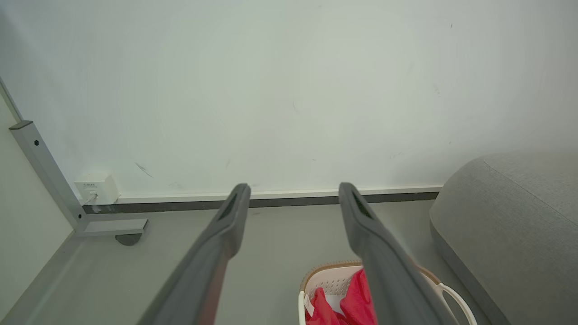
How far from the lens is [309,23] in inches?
21.40

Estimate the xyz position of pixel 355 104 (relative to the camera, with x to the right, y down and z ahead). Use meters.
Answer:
(0.204, -0.200, 0.667)

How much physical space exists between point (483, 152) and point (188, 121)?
1035 mm

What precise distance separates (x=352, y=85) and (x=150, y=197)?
75.5cm

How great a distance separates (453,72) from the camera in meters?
0.641

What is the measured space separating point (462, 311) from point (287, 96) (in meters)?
0.631

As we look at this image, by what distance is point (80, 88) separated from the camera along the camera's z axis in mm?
563

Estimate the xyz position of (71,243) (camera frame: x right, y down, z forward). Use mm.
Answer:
(-622, 209, 612)

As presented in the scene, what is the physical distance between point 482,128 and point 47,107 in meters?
1.354

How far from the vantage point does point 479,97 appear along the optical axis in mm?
692

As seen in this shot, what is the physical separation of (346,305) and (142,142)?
2.279ft

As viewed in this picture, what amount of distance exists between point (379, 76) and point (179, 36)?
0.536 metres

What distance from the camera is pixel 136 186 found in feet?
2.428

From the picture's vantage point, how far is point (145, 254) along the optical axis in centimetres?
64.9

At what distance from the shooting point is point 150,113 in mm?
619

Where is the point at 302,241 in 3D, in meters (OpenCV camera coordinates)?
(0.046, 0.227, 0.716)

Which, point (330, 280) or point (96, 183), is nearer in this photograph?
point (330, 280)

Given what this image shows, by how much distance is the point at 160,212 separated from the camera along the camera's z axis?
0.793 m

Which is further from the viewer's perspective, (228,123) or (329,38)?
(228,123)

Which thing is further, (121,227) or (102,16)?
(121,227)

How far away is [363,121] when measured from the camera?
69.9cm
